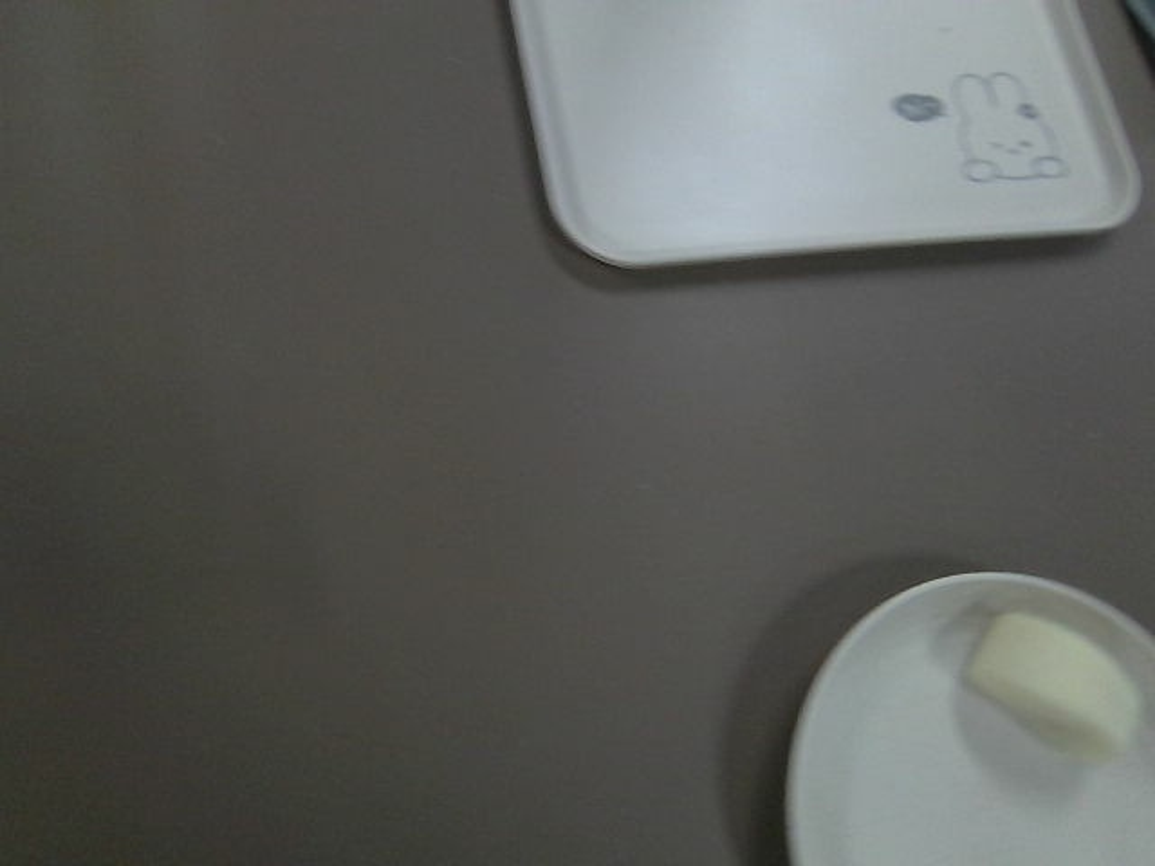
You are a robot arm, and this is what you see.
The real width of the bun is roughly 4.4 cm.
The camera is separated from the bun by 34.1 cm.
